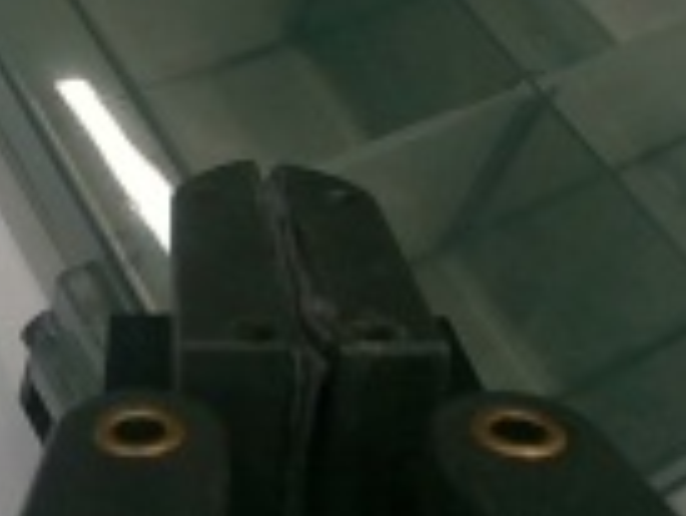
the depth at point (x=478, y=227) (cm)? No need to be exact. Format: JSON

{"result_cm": 17}

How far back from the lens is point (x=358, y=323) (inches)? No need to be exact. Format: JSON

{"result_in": 3}

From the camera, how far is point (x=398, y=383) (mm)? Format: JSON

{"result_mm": 80}

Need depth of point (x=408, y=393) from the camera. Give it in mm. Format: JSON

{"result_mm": 80}

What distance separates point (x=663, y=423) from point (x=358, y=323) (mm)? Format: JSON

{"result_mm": 55}

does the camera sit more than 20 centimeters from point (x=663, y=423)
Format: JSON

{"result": false}

